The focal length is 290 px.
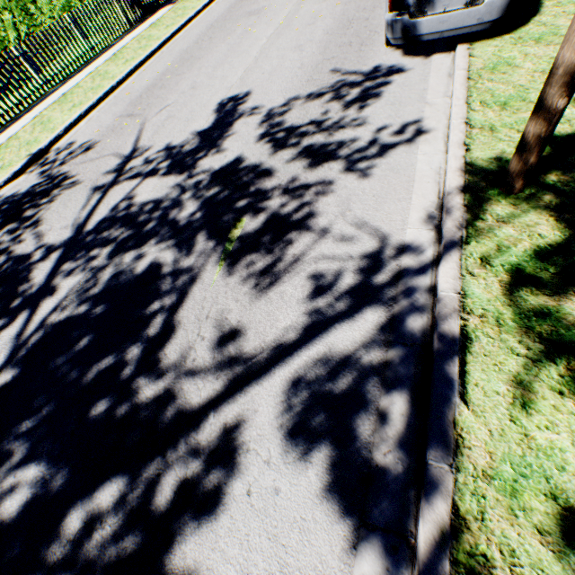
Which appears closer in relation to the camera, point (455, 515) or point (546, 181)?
point (455, 515)

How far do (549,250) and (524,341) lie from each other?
962 millimetres

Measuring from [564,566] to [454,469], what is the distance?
616 mm

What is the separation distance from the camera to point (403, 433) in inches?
85.4

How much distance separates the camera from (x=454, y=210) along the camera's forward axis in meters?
3.02

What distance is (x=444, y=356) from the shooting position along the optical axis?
7.48 feet

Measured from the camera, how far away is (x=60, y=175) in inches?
240

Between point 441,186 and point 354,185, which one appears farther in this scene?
point 354,185

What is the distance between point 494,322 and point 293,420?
6.00ft

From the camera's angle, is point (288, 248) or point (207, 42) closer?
point (288, 248)

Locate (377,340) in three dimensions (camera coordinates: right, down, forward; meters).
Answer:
(0.82, 0.47, 2.60)

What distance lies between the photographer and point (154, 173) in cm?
515

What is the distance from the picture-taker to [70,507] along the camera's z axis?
2441 mm

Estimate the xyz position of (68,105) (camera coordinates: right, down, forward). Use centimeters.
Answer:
(-630, -524, 827)

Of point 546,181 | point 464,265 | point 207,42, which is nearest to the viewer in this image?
point 464,265

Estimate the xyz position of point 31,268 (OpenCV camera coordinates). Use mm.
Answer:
(-3970, -300, 4465)

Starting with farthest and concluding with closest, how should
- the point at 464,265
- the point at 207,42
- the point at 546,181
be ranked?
the point at 207,42
the point at 546,181
the point at 464,265

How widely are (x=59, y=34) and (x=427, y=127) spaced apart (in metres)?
13.1

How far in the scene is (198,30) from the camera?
9672 millimetres

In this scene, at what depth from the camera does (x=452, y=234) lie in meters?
2.86

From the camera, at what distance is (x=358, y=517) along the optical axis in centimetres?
197

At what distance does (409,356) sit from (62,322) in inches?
161

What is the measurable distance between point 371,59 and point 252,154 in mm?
3192
